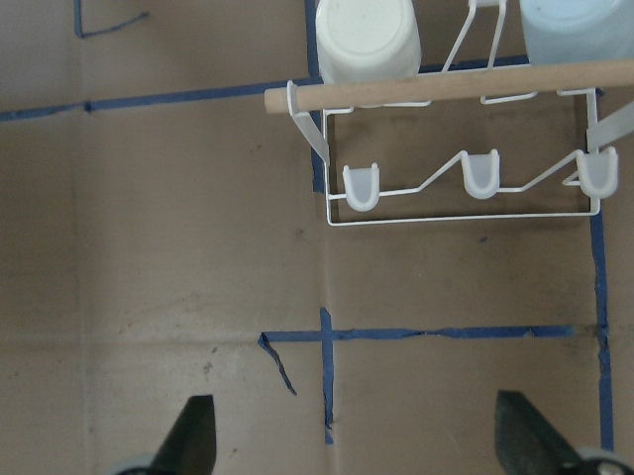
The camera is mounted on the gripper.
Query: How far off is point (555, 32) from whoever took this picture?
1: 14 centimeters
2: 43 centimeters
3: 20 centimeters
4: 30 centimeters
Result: 4
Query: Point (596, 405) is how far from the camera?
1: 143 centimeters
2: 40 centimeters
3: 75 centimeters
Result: 2
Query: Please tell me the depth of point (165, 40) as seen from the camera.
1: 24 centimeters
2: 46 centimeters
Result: 2
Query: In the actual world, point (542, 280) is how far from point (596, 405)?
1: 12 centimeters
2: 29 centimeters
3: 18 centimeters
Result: 1
